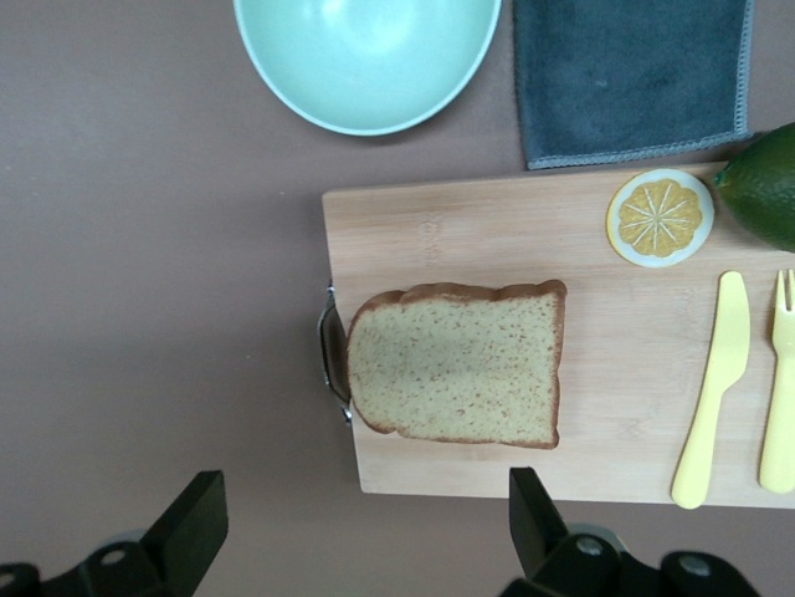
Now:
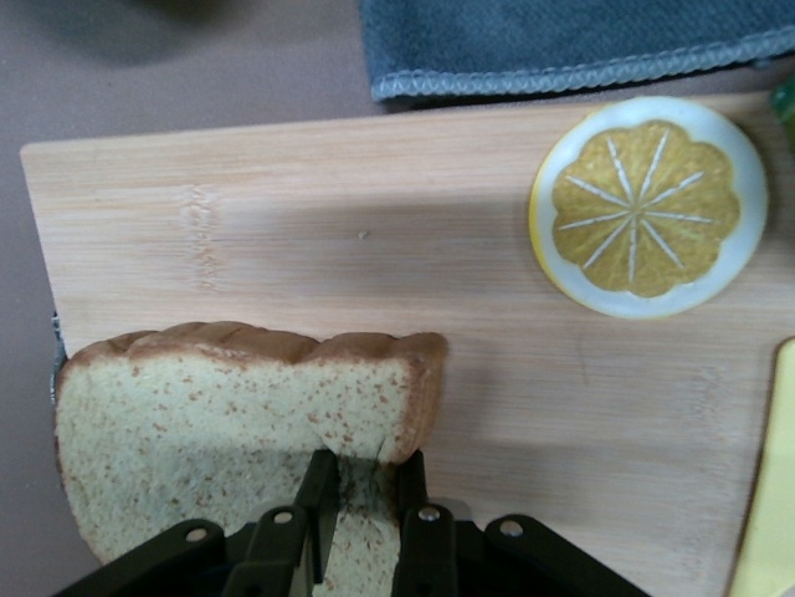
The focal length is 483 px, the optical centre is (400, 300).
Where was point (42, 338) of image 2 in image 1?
[312, 301]
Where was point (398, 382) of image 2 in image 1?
[550, 304]
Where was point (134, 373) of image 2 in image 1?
[402, 312]
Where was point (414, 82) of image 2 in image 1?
[552, 161]
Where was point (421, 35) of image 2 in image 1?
[554, 138]
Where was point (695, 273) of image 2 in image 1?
[683, 245]
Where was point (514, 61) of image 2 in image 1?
[598, 148]
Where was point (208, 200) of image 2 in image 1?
[436, 219]
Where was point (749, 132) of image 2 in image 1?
[705, 182]
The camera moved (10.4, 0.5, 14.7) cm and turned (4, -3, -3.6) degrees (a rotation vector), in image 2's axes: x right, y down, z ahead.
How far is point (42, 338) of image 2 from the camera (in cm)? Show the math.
In image 1: (312, 301)
Lens distortion: small
Without the rotation = (312, 301) rotated by (-4, 3, 3.6) degrees = (337, 330)
Disparity in x = 337 - 42 = 295 px
Pixels from centre = 337 - 400 = -63 px
Depth = (focal length * move right - pixels from centre * move ahead) / disparity = (483 * 10.4 - (-63) * 14.7) / 295 = (5023.2 - (-926.1)) / 295 = 5949.3 / 295 = 20.2 cm
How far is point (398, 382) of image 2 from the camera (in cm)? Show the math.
In image 1: (550, 304)
Lens distortion: small
Without the rotation = (550, 304) rotated by (-4, 3, 3.6) degrees = (577, 349)
Disparity in x = 577 - 398 = 179 px
Pixels from centre = 577 - 400 = 177 px
Depth = (focal length * move right - pixels from centre * move ahead) / disparity = (483 * 10.4 - 177 * 14.7) / 179 = (5023.2 - 2601.9) / 179 = 2421.3 / 179 = 13.5 cm
